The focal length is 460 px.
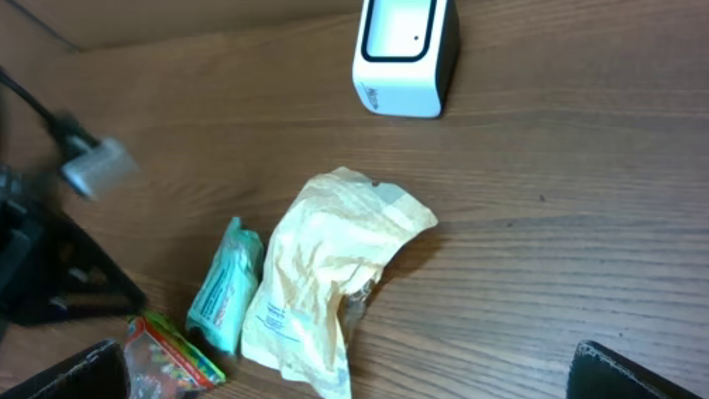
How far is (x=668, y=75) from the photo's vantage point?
39.5 cm

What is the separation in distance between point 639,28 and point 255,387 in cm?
48.9

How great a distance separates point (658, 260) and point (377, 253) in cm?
21.3

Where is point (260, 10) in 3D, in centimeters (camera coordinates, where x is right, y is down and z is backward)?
(-13.7, -27.3, -65.4)

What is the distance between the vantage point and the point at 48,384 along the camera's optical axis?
0.071 meters

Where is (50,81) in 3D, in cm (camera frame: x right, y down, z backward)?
(-59.8, -23.2, -87.6)

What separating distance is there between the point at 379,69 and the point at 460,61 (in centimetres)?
10.1

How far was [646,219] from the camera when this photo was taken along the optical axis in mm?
356

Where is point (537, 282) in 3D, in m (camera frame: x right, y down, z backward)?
(0.147, 0.067, -0.369)

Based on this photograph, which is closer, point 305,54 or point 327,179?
point 327,179

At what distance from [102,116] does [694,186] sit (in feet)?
2.600

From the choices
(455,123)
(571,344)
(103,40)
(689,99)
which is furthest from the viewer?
(103,40)

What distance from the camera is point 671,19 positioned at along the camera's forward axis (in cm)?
41.5

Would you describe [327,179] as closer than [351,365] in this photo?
No

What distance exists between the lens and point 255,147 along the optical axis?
563 mm

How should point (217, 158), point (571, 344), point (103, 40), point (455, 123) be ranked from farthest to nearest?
point (103, 40)
point (217, 158)
point (455, 123)
point (571, 344)

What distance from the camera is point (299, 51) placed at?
23.82 inches

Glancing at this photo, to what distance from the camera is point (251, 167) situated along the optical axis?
55.2cm

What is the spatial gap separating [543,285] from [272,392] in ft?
0.846

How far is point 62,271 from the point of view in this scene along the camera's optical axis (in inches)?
11.58

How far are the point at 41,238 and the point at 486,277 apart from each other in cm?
32.7

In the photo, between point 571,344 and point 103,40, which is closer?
point 571,344

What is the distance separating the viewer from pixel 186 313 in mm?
500
